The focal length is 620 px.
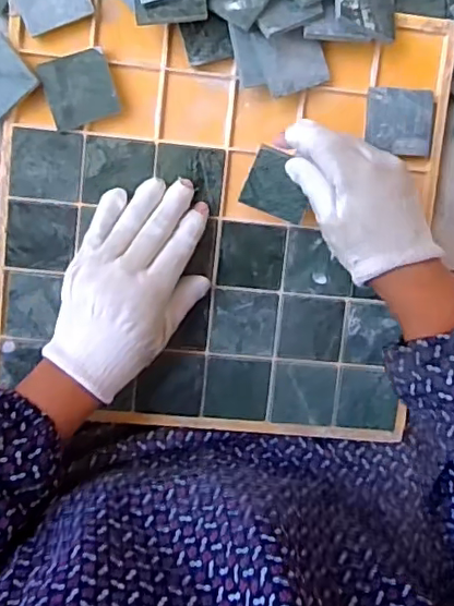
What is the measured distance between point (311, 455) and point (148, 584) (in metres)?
0.211

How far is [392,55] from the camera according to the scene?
0.449 metres

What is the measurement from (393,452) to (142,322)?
24.0 centimetres

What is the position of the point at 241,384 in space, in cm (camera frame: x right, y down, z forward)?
(1.2, 6.3, 49.3)

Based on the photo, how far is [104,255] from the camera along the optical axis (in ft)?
1.418

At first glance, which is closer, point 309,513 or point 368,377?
point 309,513

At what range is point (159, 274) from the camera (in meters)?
0.430

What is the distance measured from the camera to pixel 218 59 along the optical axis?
0.445 meters

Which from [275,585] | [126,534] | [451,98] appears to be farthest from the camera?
[451,98]

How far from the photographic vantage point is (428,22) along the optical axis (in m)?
0.445

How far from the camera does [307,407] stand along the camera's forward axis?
493 mm

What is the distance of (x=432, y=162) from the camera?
0.464 m

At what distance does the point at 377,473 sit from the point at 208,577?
0.217 metres

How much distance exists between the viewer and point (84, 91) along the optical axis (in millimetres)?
439

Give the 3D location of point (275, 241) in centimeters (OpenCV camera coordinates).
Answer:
(3.7, -4.7, 46.7)

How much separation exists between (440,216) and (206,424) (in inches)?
9.72

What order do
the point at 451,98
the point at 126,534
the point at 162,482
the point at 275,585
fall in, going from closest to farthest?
the point at 275,585 → the point at 126,534 → the point at 162,482 → the point at 451,98

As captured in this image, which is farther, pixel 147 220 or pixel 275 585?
pixel 147 220

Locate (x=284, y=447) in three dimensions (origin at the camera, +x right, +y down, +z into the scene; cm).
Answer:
(4.7, 11.7, 51.7)

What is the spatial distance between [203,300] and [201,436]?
0.109m

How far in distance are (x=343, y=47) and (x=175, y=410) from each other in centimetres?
30.3

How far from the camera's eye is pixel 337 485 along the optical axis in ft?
1.668

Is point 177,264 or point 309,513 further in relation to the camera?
point 177,264
